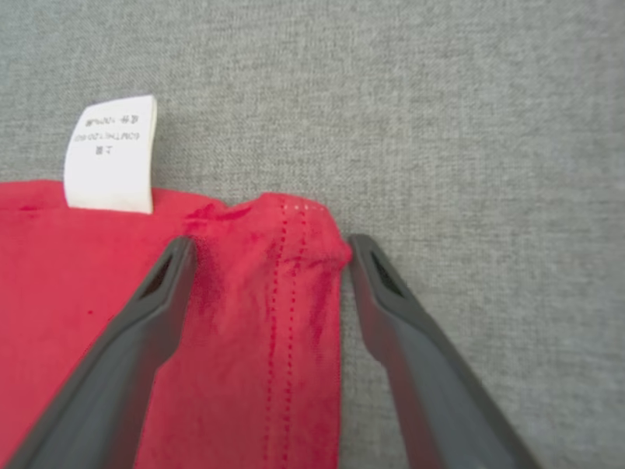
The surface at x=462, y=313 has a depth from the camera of 9.7 cm.
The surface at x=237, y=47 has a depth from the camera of 11.7 cm.
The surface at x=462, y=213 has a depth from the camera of 10.1 cm.
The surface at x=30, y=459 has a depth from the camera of 4.9 cm.
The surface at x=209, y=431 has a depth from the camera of 9.7 cm.
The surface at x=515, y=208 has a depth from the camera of 10.0 cm.
